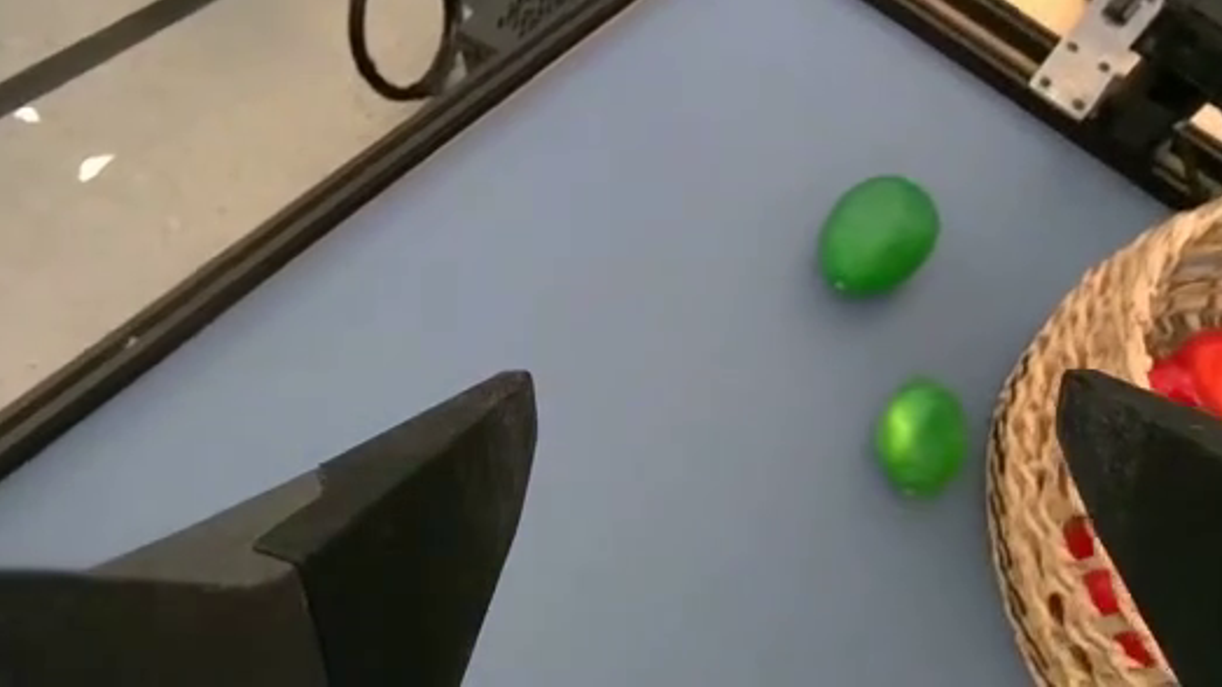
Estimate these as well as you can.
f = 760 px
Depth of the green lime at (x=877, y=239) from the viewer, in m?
Approx. 0.464m.
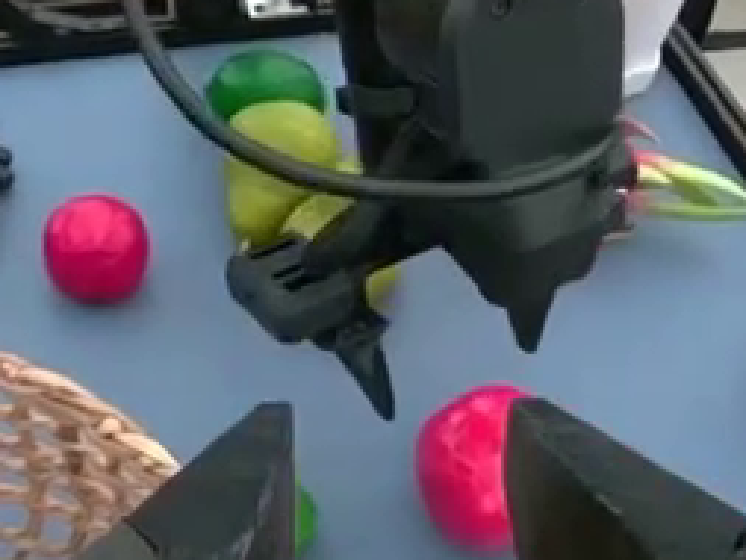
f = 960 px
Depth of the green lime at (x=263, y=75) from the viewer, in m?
Approx. 0.672m.
